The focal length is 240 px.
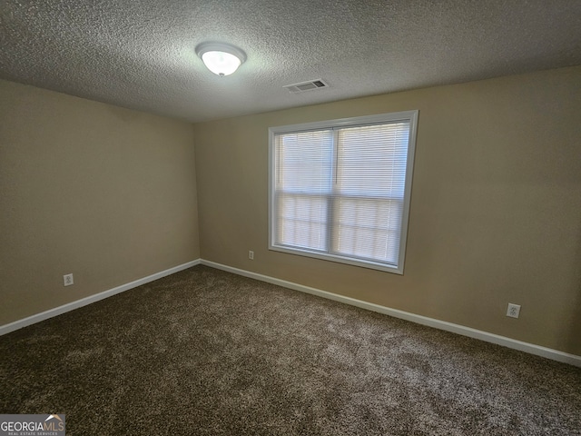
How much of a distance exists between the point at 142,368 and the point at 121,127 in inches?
106

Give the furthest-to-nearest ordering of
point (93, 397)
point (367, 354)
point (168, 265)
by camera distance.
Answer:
1. point (168, 265)
2. point (367, 354)
3. point (93, 397)

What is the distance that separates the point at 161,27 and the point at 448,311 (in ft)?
10.6

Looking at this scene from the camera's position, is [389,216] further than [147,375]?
Yes

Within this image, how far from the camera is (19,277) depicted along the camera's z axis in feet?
7.50

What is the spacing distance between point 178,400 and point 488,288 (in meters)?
2.65

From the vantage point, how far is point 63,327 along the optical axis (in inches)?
91.2

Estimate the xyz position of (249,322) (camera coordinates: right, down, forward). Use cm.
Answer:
(-42, 107, 243)

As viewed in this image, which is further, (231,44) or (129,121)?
(129,121)

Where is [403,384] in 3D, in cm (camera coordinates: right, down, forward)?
(81, 120, 171)

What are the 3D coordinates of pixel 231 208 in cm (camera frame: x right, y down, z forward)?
(-89, -15, 362)

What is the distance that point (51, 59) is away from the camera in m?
1.75

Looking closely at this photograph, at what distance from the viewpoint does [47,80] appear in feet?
6.95

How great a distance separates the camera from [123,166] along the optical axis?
300cm

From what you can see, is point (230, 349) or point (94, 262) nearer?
point (230, 349)

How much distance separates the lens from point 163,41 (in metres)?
1.54

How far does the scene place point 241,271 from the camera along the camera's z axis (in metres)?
3.68

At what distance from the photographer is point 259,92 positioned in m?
2.41

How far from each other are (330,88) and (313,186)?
3.60 feet

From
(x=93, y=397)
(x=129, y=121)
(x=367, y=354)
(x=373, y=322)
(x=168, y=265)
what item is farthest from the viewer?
(x=168, y=265)

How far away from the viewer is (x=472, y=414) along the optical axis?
1492 millimetres

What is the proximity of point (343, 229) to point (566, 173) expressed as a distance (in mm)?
1852

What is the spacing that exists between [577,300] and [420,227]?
3.98ft
